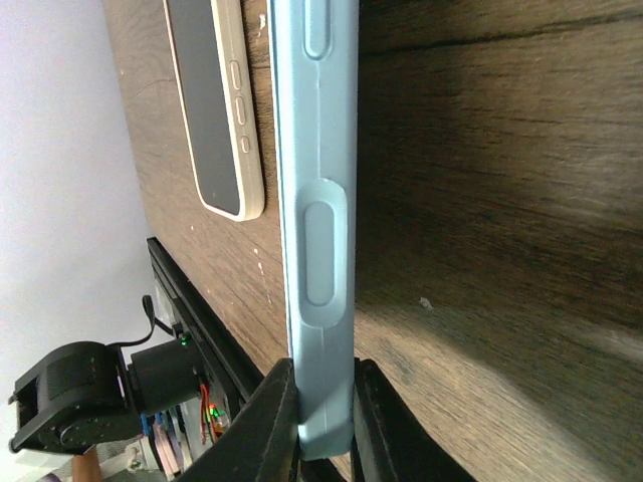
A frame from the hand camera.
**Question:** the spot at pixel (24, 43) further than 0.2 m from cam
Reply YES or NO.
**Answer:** YES

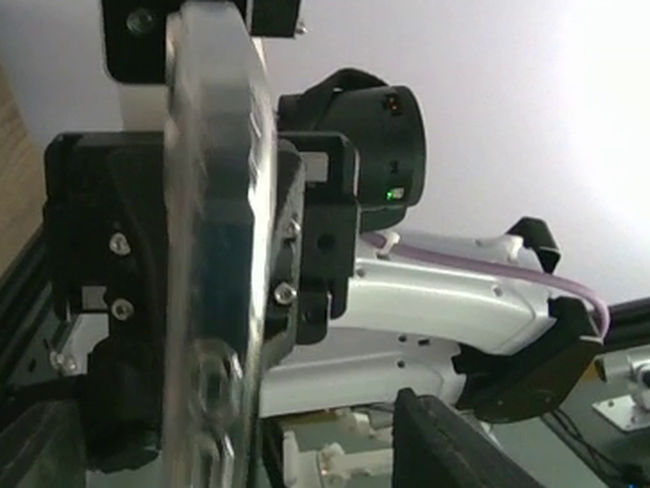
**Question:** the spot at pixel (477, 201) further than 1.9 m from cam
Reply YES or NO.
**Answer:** NO

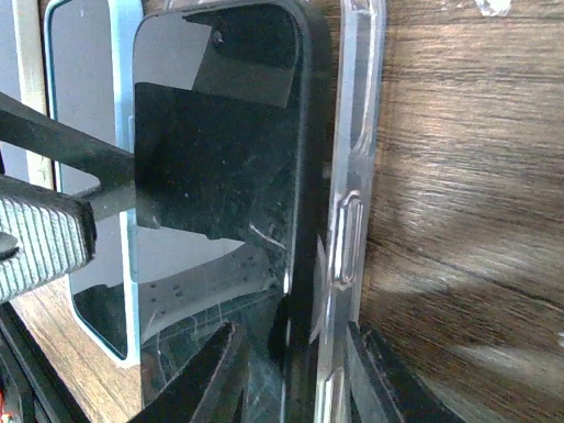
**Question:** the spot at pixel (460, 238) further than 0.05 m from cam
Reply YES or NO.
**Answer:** YES

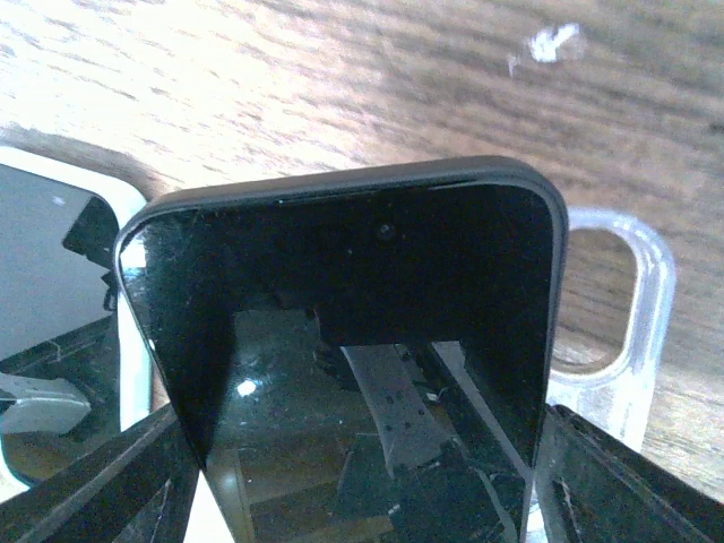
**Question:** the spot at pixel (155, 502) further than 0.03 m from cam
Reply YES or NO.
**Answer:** YES

